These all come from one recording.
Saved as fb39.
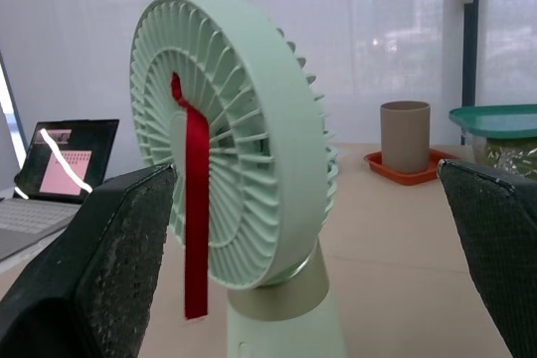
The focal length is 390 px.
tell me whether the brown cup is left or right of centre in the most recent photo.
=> right
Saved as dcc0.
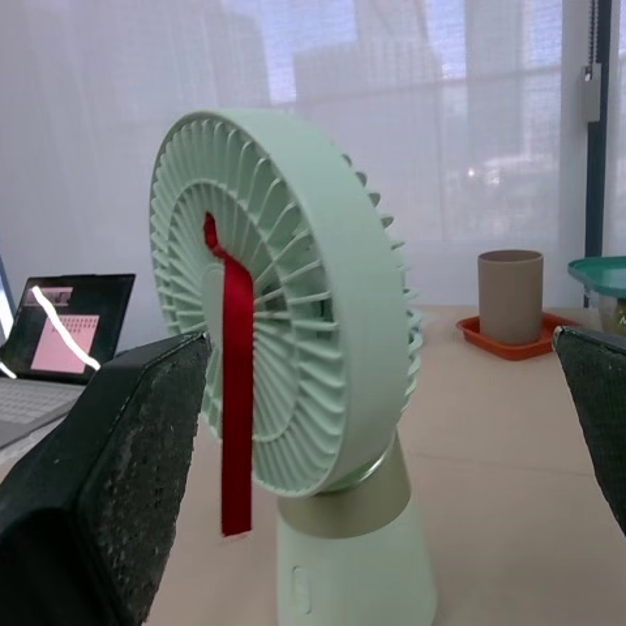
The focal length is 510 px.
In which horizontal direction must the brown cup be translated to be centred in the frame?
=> left
